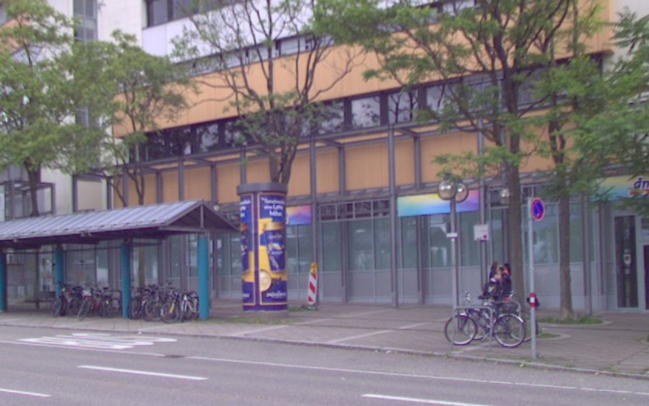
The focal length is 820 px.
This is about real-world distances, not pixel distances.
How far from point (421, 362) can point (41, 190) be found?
106 feet

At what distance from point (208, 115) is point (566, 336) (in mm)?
21830

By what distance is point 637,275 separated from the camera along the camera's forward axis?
107ft

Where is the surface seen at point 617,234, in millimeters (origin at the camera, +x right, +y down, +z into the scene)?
(9817, 1077, 28595)

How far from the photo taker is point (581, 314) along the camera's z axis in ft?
90.8

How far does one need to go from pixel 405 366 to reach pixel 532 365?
229cm

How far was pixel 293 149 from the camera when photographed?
2880cm

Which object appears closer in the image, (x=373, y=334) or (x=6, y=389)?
(x=6, y=389)

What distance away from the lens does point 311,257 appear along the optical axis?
31468 millimetres

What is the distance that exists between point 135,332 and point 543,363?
480 inches

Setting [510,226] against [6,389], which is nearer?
[6,389]

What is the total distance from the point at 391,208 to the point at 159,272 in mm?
13627

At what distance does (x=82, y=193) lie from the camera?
1713 inches

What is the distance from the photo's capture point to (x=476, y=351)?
1717 cm

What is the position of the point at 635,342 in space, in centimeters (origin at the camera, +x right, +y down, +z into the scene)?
(683, 302, 1859)

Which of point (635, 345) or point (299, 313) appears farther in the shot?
point (299, 313)

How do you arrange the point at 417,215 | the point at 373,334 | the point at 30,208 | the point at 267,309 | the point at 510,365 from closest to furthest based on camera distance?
the point at 510,365, the point at 373,334, the point at 267,309, the point at 417,215, the point at 30,208

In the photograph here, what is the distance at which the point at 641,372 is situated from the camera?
13752mm

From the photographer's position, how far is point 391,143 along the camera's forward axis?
30223 mm

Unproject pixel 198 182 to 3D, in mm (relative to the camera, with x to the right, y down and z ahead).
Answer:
(-5859, -896, 37909)

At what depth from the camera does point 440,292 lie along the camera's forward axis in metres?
31.6

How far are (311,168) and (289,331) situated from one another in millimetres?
10554

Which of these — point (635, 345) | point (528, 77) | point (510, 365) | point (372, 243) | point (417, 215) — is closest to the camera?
point (510, 365)
